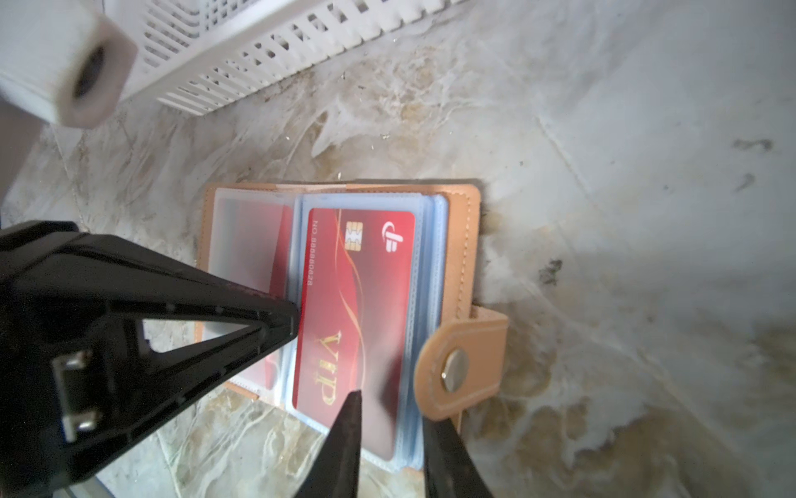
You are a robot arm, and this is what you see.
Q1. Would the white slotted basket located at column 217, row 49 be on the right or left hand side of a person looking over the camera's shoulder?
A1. Left

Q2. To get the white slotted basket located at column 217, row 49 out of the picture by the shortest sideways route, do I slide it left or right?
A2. Left

